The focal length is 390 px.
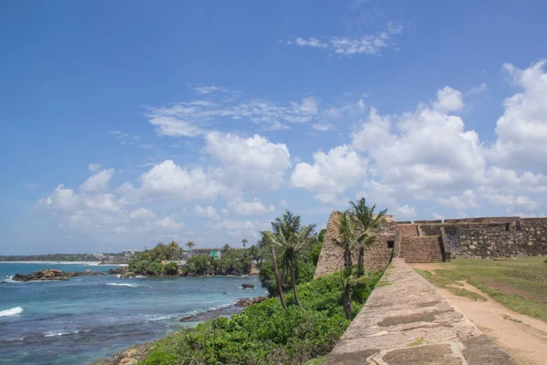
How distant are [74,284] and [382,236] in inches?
2865

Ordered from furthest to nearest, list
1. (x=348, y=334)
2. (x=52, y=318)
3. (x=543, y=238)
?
(x=52, y=318)
(x=543, y=238)
(x=348, y=334)

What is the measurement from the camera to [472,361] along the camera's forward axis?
3.03 meters

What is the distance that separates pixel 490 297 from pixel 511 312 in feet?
6.04

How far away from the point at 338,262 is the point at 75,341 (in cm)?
1905

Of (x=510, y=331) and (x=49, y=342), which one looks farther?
(x=49, y=342)

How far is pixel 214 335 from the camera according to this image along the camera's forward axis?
13.4m

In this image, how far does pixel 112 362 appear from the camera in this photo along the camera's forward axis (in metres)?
20.8

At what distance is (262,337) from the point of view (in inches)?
542

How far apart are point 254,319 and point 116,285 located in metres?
66.4

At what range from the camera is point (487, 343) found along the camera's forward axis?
3420 millimetres

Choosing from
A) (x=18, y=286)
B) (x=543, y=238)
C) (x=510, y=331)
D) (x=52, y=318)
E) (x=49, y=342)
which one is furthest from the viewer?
(x=18, y=286)

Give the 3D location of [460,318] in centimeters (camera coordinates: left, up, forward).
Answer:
(-215, -155, 452)

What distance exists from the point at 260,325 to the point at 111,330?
840 inches

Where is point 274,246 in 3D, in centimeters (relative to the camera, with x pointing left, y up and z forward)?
(-7, -328, 2014)

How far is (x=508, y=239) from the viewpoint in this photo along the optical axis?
1939 cm

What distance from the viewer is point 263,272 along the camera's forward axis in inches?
1485

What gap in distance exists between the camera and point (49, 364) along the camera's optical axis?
71.8 feet

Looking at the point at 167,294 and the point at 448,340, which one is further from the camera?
the point at 167,294

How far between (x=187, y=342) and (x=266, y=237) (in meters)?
7.83

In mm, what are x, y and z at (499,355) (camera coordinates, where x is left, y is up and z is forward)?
(-1757, -1345, 3070)

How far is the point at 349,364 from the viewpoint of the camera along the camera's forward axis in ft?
11.0

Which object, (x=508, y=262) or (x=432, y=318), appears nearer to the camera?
(x=432, y=318)
